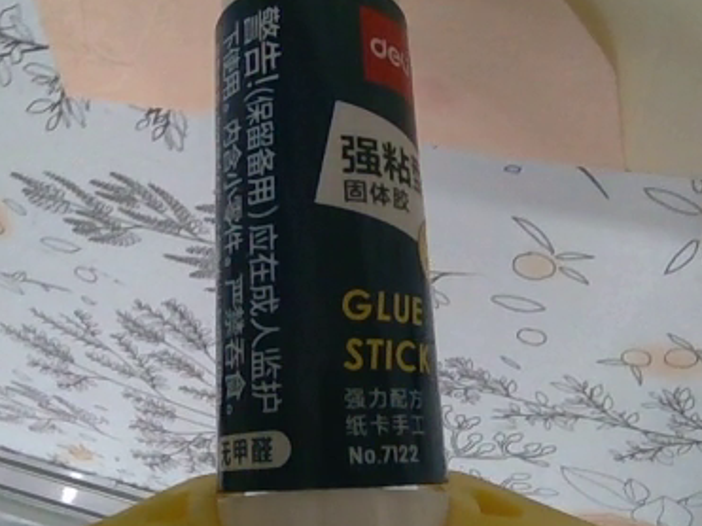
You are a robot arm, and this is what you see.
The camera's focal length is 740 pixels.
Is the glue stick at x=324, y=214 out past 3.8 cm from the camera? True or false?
true
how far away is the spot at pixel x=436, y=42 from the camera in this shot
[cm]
12.4
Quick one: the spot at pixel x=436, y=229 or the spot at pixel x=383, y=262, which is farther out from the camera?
spot at pixel x=436, y=229
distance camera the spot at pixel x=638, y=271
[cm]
15.0
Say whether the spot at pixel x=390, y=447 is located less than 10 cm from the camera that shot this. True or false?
true
